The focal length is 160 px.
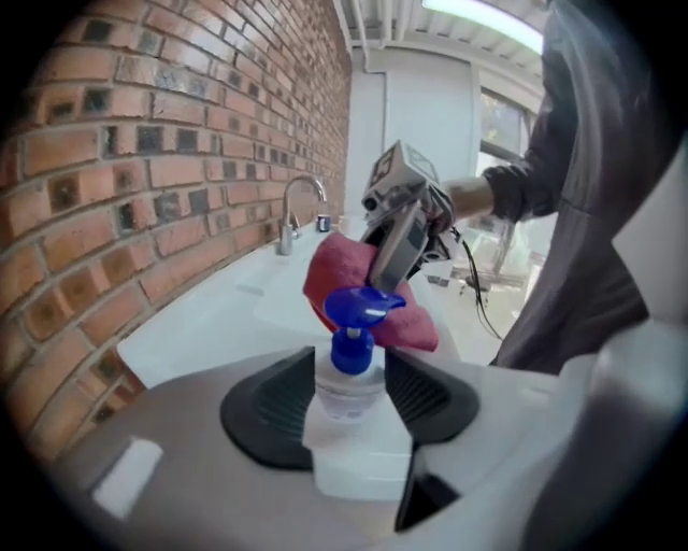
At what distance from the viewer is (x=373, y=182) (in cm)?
19.8

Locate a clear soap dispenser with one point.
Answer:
[350,389]

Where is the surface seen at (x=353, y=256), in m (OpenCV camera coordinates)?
(0.006, -0.013, 0.132)

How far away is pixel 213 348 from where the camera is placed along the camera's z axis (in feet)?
0.689

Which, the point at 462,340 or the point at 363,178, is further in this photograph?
the point at 363,178

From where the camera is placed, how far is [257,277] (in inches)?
15.90

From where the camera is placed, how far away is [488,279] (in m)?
1.889

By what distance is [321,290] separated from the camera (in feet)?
0.414

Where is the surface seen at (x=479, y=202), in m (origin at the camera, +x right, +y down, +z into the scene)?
(0.216, -0.112, 0.204)

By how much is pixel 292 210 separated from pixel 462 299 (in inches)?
80.43

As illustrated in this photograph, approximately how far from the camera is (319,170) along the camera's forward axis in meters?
0.854

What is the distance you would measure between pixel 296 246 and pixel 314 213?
14.90 inches

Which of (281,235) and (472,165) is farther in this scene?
(472,165)

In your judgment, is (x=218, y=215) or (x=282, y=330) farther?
(x=218, y=215)

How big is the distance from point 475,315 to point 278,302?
78.81 inches

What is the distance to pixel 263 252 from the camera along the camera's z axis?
47.4 centimetres

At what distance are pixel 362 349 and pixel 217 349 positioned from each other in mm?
264

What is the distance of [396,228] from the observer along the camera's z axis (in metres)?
0.146
